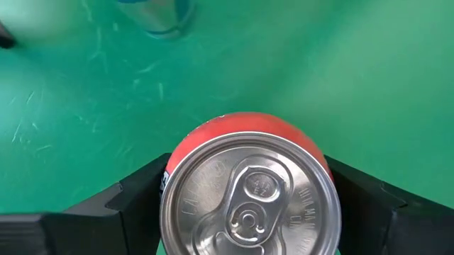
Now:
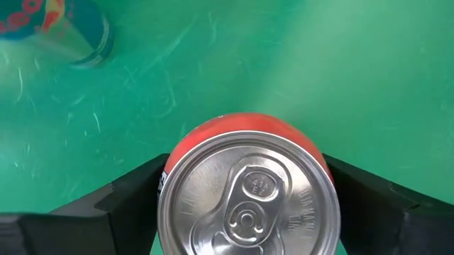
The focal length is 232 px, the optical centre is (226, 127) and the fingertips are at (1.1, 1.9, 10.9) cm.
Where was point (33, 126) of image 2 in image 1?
[102, 85]
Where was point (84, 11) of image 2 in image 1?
out of view
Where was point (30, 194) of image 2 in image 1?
[86, 150]
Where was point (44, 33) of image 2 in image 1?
[149, 1]
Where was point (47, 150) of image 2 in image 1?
[110, 110]
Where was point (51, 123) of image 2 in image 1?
[118, 85]
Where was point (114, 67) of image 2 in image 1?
[187, 44]
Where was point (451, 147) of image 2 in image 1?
out of view
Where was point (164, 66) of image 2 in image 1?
[233, 53]
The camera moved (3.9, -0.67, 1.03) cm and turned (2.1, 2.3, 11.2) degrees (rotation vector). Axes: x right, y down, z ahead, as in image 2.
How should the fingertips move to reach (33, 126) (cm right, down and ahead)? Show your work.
In image 1: (102, 85)
Lens distortion: small
Without the rotation = (102, 85) rotated by (-2.1, -2.3, -11.2) degrees = (85, 119)
Parallax in x = 85 - 33 = 52 px
Pixels from centre = 85 - 226 = -141 px
Depth = (focal length * move right - pixels from centre * move ahead) / parallax = (232 * 3.9 - (-141) * 1.03) / 52 = (904.8 - (-145.23)) / 52 = 1050.03 / 52 = 20.2 cm
Right of the camera: about -17.1 cm
Down from the camera: about -0.1 cm
From the fingertips = (right, down, depth) - fingertips = (-17.1, -0.1, 20.2) - (1.1, 1.9, 10.9) = (-18.2, -2.0, 9.3) cm
Would closing now pinch that exact spot? no
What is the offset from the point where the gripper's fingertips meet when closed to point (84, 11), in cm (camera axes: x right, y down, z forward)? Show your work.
In image 1: out of view, so can't triangulate
Estimated depth: about 15.1 cm
Right of the camera: about -9.4 cm
Down from the camera: about -7.7 cm
From the fingertips = (right, down, depth) - fingertips = (-9.4, -7.7, 15.1) - (1.1, 1.9, 10.9) = (-10.5, -9.6, 4.2) cm
Would closing now pinch that exact spot? no
